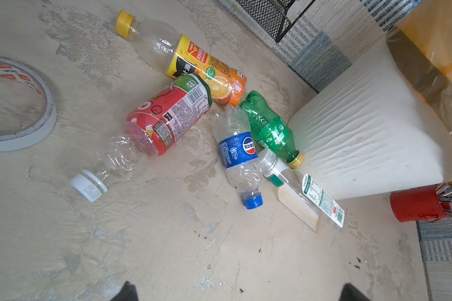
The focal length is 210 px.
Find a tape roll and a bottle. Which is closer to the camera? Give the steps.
Tape roll: pixel (8, 70), depth ~ 22.6 cm
Bottle: pixel (166, 49), depth ~ 30.6 cm
Comparison: 22.6 < 30.6
Answer: tape roll
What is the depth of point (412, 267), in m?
0.624
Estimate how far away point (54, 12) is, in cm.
28.5
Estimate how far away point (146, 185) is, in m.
0.285
